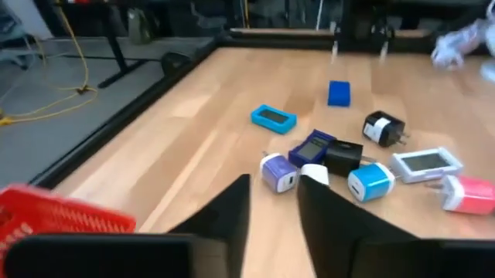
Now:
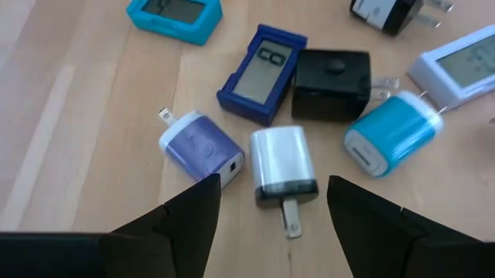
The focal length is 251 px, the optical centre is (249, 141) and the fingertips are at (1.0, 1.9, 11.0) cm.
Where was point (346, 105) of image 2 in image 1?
[349, 165]
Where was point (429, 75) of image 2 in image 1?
[396, 163]
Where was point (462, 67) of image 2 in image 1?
[414, 163]
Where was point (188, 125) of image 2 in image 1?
[274, 157]
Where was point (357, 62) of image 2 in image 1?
[356, 147]
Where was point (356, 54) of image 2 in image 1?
[357, 144]
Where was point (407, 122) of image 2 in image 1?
[376, 173]
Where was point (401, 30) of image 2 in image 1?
[388, 145]
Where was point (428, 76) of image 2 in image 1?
[396, 164]
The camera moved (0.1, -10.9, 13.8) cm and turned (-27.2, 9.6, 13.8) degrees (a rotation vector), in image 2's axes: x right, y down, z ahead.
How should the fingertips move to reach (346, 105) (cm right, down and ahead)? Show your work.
Same point in image 1: (349, 165)
Lens distortion: small
Corrected for the turn = (349, 165) rotated by (27.2, -9.6, -13.8) degrees = (297, 22)
Disparity in y = 22 − 105 = -83 px
Pixels from centre = 22 − 141 = -119 px
Depth = (focal length × move down − pixels from centre × move ahead) ÷ disparity = (251 × (-10.9) − (-119) × 13.8) ÷ (-83) = (-2735.9 − (-1642.2)) ÷ (-83) = -1093.7 ÷ (-83) = 13.2 cm
Right of the camera = (x − centre x) × depth ÷ focal length = (346 − 249) × 13.2 ÷ 251 = 5.1 cm
Down from the camera = (y − centre y) × depth ÷ focal length = (105 − 141) × 13.2 ÷ 251 = -1.9 cm
Offset = (right, down, depth) − fingertips = (5.1, -1.9, 13.2) − (1.0, 1.9, 11.0) = (4.1, -3.8, 2.2) cm
Would closing now pinch that exact spot? no
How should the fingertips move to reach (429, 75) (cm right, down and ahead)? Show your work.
Same point in image 1: (396, 163)
Lens distortion: small
Corrected for the turn = (396, 163) rotated by (27.2, -9.6, -13.8) degrees = (342, 10)
Disparity in x = 342 − 429 = -87 px
Pixels from centre = 342 − 249 = 93 px
Depth = (focal length × move right − pixels from centre × move ahead) ÷ disparity = (251 × 0.1 − 93 × 13.8) ÷ (-87) = (25.1 − 1283.4) ÷ (-87) = -1258.3 ÷ (-87) = 14.5 cm
Right of the camera = (x − centre x) × depth ÷ focal length = (429 − 249) × 14.5 ÷ 251 = 10.4 cm
Down from the camera = (y − centre y) × depth ÷ focal length = (75 − 141) × 14.5 ÷ 251 = -3.8 cm
Offset = (right, down, depth) − fingertips = (10.4, -3.8, 14.5) − (1.0, 1.9, 11.0) = (9.4, -5.7, 3.5) cm
Would closing now pinch that exact spot? no
